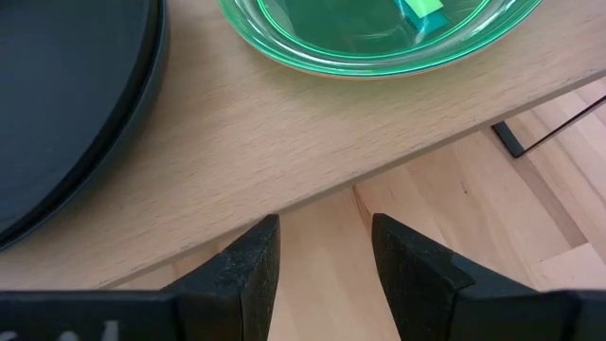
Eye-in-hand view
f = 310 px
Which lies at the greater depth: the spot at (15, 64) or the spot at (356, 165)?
The spot at (15, 64).

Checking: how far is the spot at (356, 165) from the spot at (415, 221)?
14.8 centimetres.

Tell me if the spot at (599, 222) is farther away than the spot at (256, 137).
Yes.

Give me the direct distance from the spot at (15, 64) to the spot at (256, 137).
13.1 centimetres.

